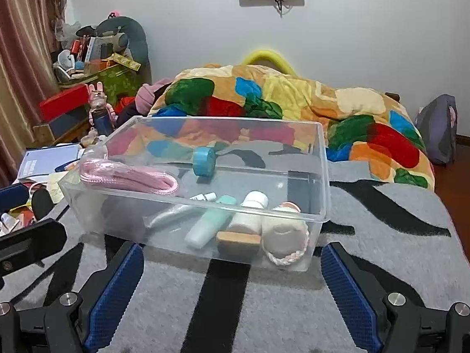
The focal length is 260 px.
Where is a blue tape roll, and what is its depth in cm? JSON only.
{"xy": [204, 159], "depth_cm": 31.3}
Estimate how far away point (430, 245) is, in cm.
20.1
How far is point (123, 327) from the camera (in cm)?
17.6
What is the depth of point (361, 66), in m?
1.41
